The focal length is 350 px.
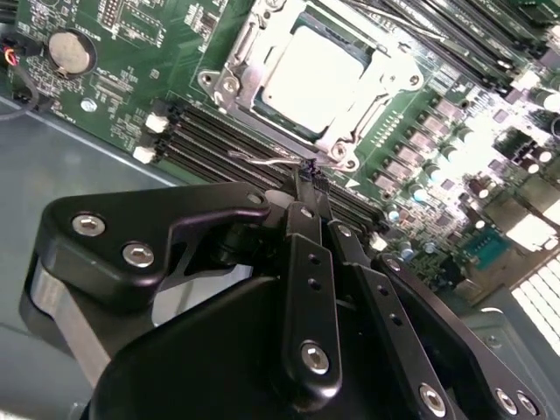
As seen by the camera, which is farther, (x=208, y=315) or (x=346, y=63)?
(x=346, y=63)

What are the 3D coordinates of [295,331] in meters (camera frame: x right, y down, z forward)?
(0.003, 0.024, 0.067)

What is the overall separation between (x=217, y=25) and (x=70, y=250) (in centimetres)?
14.6

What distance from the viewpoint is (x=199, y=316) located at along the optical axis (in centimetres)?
7.0

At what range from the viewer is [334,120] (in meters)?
0.186

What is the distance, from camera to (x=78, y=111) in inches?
7.73

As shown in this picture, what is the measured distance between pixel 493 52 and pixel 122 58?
0.189m

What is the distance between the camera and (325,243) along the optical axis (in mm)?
122

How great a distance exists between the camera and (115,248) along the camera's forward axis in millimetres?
69

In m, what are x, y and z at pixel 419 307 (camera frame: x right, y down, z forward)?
(0.042, 0.030, 0.104)

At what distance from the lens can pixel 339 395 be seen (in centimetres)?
6.6

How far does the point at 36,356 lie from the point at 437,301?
0.299 meters

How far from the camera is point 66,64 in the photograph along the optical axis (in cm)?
17.8

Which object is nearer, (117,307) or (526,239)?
(117,307)

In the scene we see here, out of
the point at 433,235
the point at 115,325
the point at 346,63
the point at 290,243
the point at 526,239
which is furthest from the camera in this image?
the point at 433,235

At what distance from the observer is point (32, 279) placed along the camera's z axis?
0.073 metres

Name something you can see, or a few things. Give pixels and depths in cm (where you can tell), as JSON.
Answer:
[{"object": "cpu cover", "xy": [241, 75], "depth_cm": 17.8}, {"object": "thin wire locking lever", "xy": [262, 162]}]

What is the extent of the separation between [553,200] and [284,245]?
171 mm
